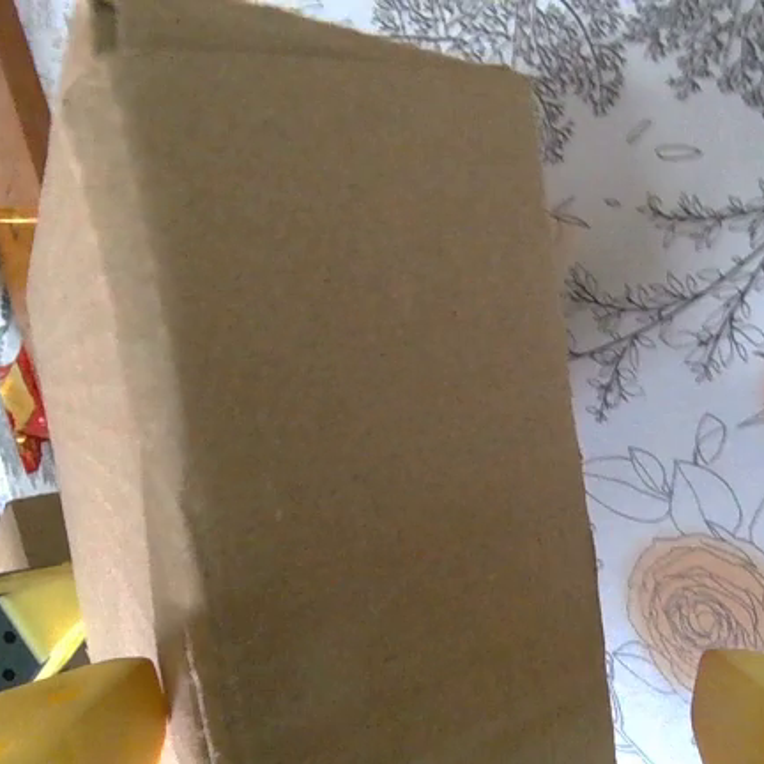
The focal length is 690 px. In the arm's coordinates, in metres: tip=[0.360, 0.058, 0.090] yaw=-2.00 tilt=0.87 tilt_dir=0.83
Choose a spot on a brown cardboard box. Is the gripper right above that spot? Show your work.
Brown cardboard box: pixel (299, 336)
Spot straight below the gripper: (429, 687)
Gap right in the image ~ -0.001 m
Gap up in the image ~ 0.048 m
Image right, in the arm's axes = (cos(yaw), sin(yaw)) = (cos(-2.00), sin(-2.00)) = (-0.416, -0.909)
Image up, in the arm's axes = (-sin(yaw), cos(yaw)) = (0.909, -0.416)
Move = gap right * image right + gap up * image up = -0.001 * (-0.416, -0.909) + 0.048 * (0.909, -0.416) = (0.044, -0.019) m
New position = tip + move = (0.360, 0.058) + (0.044, -0.019) = (0.404, 0.039) m
Distance to move = sqrt(0.044**2 + (-0.019)**2) = 0.048 m
Lined up (within 0.02 m)? 0.048 >= 0.02, so no
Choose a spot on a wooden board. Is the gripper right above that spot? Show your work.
Wooden board: pixel (4, 110)
Spot straight below the gripper: (429, 687)
Gap right in the image ~ -0.399 m
Gap up in the image ~ 0.153 m
Image right, in the arm's axes = (cos(yaw), sin(yaw)) = (cos(-2.00), sin(-2.00)) = (-0.416, -0.909)
Image up, in the arm's axes = (-sin(yaw), cos(yaw)) = (0.909, -0.416)
Move = gap right * image right + gap up * image up = -0.399 * (-0.416, -0.909) + 0.153 * (0.909, -0.416) = (0.305, 0.299) m
New position = tip + move = (0.360, 0.058) + (0.305, 0.299) = (0.665, 0.357) m
Distance to move = sqrt(0.305**2 + 0.299**2) = 0.427 m
Lined up (within 0.02 m)? 0.427 >= 0.02, so no
